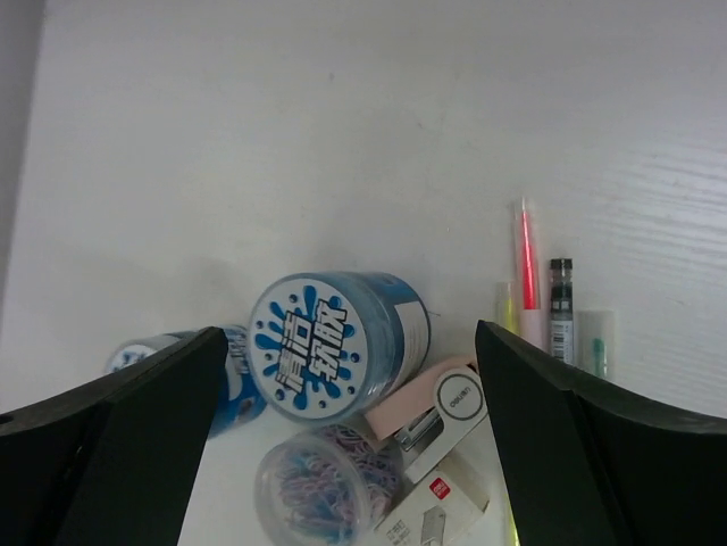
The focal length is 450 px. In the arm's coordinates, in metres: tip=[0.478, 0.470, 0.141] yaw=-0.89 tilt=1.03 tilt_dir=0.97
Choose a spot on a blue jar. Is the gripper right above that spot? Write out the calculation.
Blue jar: pixel (335, 342)
Going straight down, the gripper lands at: (398, 330)
Error right in the picture ≈ -0.021 m
Error up in the picture ≈ -0.004 m
Picture right, in the arm's axes = (cos(yaw), sin(yaw)) = (cos(-0.89), sin(-0.89)) = (0.629, -0.777)
Picture up, in the arm's axes = (-sin(yaw), cos(yaw)) = (0.777, 0.629)
Move = error right × picture right + error up × picture up = -0.021 × (0.629, -0.777) + (-0.004) × (0.777, 0.629) = (-0.016, 0.014) m
New position = tip + move = (0.478, 0.470) + (-0.016, 0.014) = (0.462, 0.484) m
Distance to move = √((-0.016)² + 0.014²) = 0.021 m
Lined up (within 0.02 m)? 0.021 ≥ 0.02, so no
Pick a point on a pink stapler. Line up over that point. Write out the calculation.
Pink stapler: pixel (437, 404)
Going straight down, the gripper lands at: (398, 330)
Error right in the picture ≈ 0.007 m
Error up in the picture ≈ -0.035 m
Picture right, in the arm's axes = (cos(yaw), sin(yaw)) = (cos(-0.89), sin(-0.89)) = (0.629, -0.777)
Picture up, in the arm's axes = (-sin(yaw), cos(yaw)) = (0.777, 0.629)
Move = error right × picture right + error up × picture up = 0.007 × (0.629, -0.777) + (-0.035) × (0.777, 0.629) = (-0.023, -0.027) m
New position = tip + move = (0.478, 0.470) + (-0.023, -0.027) = (0.455, 0.443) m
Distance to move = √((-0.023)² + (-0.027)²) = 0.035 m
Already lined up (within 0.02 m)? 0.035 ≥ 0.02, so no
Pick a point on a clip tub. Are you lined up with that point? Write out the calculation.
Clip tub: pixel (324, 488)
Going straight down, the gripper lands at: (398, 330)
Error right in the picture ≈ -0.045 m
Error up in the picture ≈ -0.074 m
Picture right, in the arm's axes = (cos(yaw), sin(yaw)) = (cos(-0.89), sin(-0.89)) = (0.629, -0.777)
Picture up, in the arm's axes = (-sin(yaw), cos(yaw)) = (0.777, 0.629)
Move = error right × picture right + error up × picture up = -0.045 × (0.629, -0.777) + (-0.074) × (0.777, 0.629) = (-0.086, -0.012) m
New position = tip + move = (0.478, 0.470) + (-0.086, -0.012) = (0.392, 0.458) m
Distance to move = √((-0.086)² + (-0.012)²) = 0.087 m
Lined up (within 0.02 m)? 0.087 ≥ 0.02, so no
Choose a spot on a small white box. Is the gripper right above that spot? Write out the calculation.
Small white box: pixel (437, 510)
Going straight down, the gripper lands at: (398, 330)
Error right in the picture ≈ 0.000 m
Error up in the picture ≈ -0.089 m
Picture right, in the arm's axes = (cos(yaw), sin(yaw)) = (cos(-0.89), sin(-0.89)) = (0.629, -0.777)
Picture up, in the arm's axes = (-sin(yaw), cos(yaw)) = (0.777, 0.629)
Move = error right × picture right + error up × picture up = 0.000 × (0.629, -0.777) + (-0.089) × (0.777, 0.629) = (-0.069, -0.056) m
New position = tip + move = (0.478, 0.470) + (-0.069, -0.056) = (0.409, 0.414) m
Distance to move = √((-0.069)² + (-0.056)²) = 0.089 m
Lined up (within 0.02 m)? 0.089 ≥ 0.02, so no
